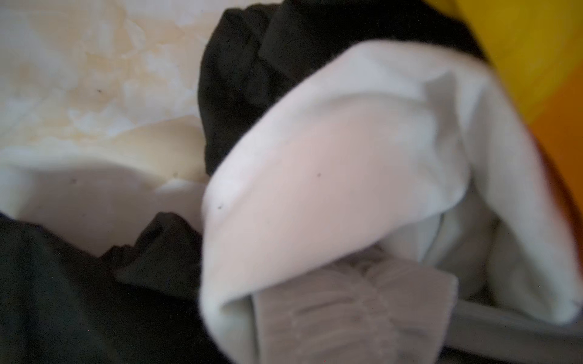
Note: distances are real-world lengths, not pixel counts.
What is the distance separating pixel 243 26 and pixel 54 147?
87 millimetres

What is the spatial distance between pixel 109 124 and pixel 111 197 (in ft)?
0.093

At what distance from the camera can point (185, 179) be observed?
93mm

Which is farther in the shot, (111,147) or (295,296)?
(111,147)

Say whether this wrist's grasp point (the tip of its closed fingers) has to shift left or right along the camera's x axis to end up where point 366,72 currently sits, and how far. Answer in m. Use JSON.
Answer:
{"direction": "right", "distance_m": 0.020}

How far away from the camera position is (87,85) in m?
0.081

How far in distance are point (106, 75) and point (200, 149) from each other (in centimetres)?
4.4

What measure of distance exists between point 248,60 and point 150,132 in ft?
0.170

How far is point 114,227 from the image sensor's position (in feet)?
0.281

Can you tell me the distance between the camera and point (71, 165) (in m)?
0.081

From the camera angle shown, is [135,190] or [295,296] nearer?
[295,296]

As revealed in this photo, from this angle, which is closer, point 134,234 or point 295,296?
point 295,296

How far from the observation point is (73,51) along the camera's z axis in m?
0.080

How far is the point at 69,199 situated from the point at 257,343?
0.298 ft

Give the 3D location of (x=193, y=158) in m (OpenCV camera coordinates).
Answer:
(-0.047, -0.008, 0.094)

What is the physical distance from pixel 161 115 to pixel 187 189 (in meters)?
0.032

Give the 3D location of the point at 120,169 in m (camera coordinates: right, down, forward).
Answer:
(-0.074, -0.003, 0.086)

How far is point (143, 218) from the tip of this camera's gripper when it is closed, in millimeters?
74

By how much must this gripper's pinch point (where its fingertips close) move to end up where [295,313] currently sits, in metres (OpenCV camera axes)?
(0.001, -0.021, -0.047)

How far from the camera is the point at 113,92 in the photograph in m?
0.084

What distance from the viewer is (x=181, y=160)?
9.3 centimetres

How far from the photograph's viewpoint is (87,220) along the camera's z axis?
0.271ft

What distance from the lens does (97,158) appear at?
83mm

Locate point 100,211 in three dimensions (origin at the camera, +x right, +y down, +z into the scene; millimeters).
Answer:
(-80, 13, 84)
